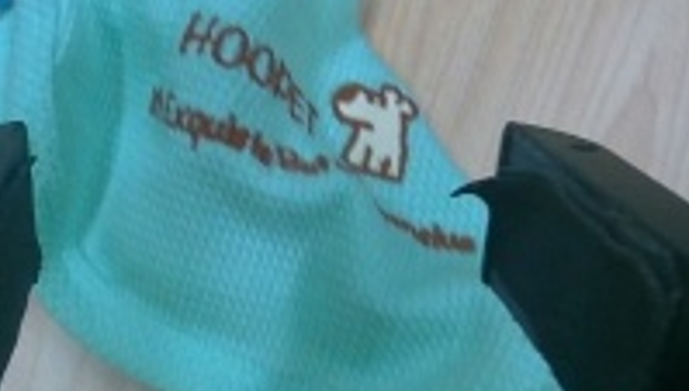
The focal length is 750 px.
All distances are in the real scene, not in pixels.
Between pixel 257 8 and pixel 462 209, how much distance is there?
0.067 metres

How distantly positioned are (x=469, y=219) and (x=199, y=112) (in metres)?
0.069

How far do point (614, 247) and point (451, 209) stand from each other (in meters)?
0.099

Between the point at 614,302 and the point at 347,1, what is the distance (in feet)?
0.401

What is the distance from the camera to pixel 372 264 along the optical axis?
0.530 feet

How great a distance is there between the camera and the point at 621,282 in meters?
0.084

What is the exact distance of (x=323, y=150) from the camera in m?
0.174

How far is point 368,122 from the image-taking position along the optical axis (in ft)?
0.617

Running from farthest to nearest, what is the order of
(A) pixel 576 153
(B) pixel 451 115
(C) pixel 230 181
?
1. (B) pixel 451 115
2. (C) pixel 230 181
3. (A) pixel 576 153

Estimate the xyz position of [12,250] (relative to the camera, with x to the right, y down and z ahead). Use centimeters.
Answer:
(-4.1, 0.7, 8.7)

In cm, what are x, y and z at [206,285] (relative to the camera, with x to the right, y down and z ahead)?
(-3.1, 2.0, 16.5)

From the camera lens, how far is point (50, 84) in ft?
0.553

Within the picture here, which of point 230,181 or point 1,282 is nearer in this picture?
point 1,282

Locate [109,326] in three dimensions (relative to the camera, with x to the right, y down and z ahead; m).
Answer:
(-0.055, 0.031, 0.168)

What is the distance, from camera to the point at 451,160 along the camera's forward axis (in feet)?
0.619

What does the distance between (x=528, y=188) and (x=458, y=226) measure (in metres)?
0.082

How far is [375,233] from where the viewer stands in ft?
0.546

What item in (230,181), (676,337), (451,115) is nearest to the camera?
(676,337)

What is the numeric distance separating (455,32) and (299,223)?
0.070m

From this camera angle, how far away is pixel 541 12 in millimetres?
201

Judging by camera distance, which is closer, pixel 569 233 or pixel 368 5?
pixel 569 233

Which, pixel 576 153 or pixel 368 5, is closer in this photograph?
pixel 576 153

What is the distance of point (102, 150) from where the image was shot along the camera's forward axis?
180 millimetres
